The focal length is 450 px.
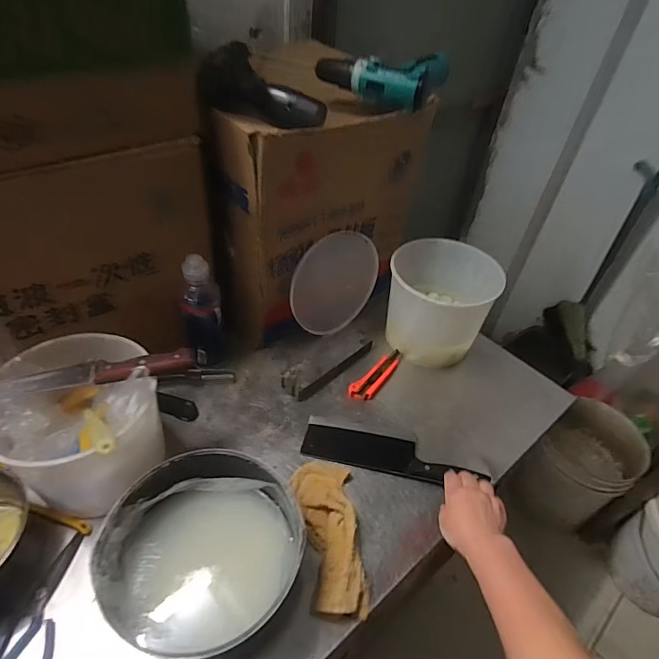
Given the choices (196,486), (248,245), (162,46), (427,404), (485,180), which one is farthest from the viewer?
(485,180)

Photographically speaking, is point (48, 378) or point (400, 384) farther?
point (400, 384)

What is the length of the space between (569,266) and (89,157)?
1597mm

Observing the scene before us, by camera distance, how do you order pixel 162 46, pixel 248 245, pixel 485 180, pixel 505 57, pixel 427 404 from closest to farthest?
1. pixel 162 46
2. pixel 248 245
3. pixel 427 404
4. pixel 505 57
5. pixel 485 180

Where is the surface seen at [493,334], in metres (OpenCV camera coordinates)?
(0.745, 0.022, 2.023)

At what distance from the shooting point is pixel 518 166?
1531 millimetres

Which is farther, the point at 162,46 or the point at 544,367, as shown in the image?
the point at 544,367

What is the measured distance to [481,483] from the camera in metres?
0.595

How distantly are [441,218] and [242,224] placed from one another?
1169 mm

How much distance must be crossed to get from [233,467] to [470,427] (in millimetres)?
433

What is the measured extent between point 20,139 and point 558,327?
1789 mm

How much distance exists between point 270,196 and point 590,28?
3.776 feet

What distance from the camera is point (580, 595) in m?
1.441

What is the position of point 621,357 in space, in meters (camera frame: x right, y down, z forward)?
(0.953, 0.091, 1.452)

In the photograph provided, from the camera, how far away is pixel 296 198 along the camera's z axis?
709mm

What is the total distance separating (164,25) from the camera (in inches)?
20.70

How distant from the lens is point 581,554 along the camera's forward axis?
142.2 centimetres

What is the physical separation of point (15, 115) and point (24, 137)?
26mm

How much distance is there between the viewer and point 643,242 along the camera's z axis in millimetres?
1410

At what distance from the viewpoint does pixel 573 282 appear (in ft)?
5.360

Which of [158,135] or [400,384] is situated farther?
[400,384]

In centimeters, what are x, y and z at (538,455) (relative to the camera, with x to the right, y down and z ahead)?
(64.2, 38.7, 136.6)

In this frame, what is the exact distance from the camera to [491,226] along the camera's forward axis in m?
1.684
